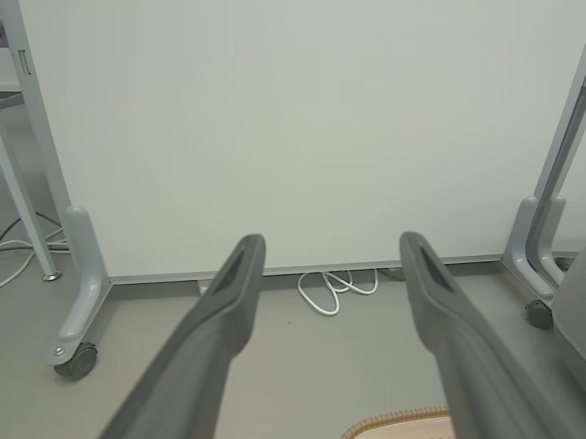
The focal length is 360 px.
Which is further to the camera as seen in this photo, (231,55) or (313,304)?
(313,304)

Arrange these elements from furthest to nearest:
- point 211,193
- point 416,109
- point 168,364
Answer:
point 211,193 > point 416,109 > point 168,364

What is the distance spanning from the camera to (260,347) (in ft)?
2.37

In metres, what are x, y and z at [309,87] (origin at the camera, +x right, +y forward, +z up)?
(0.031, 0.632, 0.232)

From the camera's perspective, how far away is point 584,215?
805 millimetres

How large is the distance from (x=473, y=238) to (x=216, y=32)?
69.5 centimetres

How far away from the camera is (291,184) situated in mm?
721

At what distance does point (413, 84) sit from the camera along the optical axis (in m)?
0.64

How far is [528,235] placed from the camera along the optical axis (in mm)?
838

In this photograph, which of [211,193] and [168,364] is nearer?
[168,364]

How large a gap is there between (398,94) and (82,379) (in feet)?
2.51

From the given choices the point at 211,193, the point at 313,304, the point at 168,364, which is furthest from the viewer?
the point at 313,304

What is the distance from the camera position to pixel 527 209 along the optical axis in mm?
780

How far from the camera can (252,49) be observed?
1.966 feet

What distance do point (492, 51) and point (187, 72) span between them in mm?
541

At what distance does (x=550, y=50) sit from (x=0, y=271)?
1.33 m

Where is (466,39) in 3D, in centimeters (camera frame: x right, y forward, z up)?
(30.9, 59.9, 32.4)

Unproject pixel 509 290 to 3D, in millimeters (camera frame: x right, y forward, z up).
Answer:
(551, 845, -183)

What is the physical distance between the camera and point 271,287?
880 mm

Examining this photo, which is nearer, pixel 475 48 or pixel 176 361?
pixel 176 361

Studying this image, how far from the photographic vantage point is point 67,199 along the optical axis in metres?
0.72

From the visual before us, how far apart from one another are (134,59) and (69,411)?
582 mm

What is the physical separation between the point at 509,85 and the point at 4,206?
1436 mm
